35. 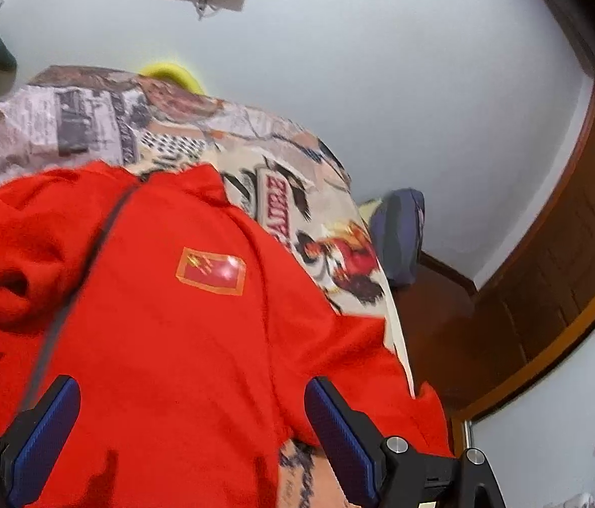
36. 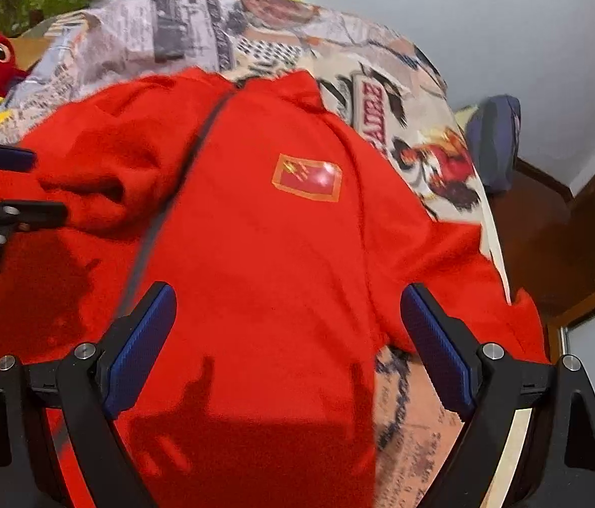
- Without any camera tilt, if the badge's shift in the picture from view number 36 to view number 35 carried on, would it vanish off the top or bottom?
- Bottom
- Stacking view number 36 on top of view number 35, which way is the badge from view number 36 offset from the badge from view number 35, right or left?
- Right
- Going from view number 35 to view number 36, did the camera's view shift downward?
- Yes
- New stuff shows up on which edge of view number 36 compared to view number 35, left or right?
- Left
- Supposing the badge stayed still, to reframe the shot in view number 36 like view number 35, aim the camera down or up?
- Up
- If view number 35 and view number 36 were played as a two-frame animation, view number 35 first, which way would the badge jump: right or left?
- Right
